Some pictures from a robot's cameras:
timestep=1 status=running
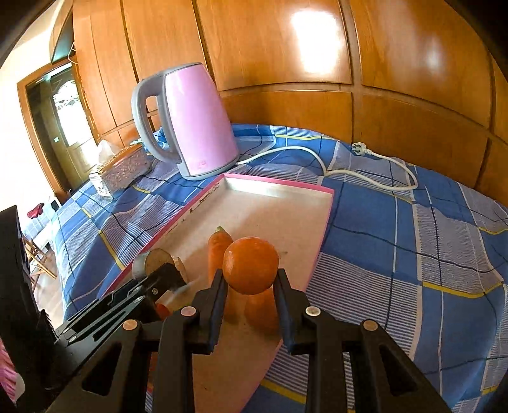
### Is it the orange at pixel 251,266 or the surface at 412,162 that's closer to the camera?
The orange at pixel 251,266, by the look of it.

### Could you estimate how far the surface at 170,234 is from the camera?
Roughly 24.9 centimetres.

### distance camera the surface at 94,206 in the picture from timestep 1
It's roughly 45.1 centimetres from the lens.

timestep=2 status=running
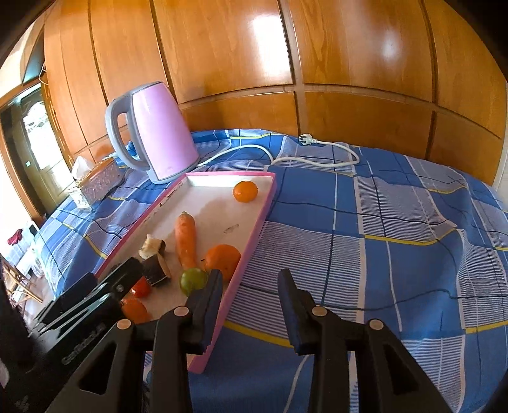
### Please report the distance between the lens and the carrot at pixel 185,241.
Estimated at 23.1 centimetres.

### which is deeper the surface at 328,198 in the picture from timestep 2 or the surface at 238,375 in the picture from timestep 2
The surface at 328,198 in the picture from timestep 2 is further away.

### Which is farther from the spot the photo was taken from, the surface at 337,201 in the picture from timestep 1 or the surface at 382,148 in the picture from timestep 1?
The more distant is the surface at 382,148 in the picture from timestep 1.

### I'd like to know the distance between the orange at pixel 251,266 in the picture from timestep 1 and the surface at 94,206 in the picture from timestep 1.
It's about 58.9 centimetres.

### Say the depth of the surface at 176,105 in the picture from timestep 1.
Roughly 28.8 centimetres from the viewpoint.

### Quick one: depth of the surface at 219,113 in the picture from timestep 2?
Estimated at 50.4 centimetres.

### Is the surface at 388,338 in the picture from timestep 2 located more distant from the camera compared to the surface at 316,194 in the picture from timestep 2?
no

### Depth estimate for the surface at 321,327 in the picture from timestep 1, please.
Maybe 6.7 centimetres.

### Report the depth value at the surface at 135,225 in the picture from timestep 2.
Approximately 26.7 centimetres.

